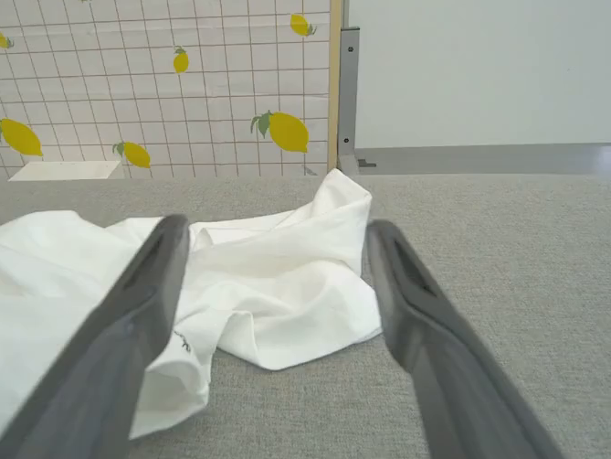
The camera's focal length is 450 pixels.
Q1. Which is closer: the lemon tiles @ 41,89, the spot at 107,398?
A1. The spot at 107,398.

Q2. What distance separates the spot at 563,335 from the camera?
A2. 27.0 cm.

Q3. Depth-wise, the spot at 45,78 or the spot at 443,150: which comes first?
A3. The spot at 45,78.

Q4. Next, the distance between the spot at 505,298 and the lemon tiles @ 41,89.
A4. 95.1 cm.

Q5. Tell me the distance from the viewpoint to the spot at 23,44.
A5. 82.0 cm.

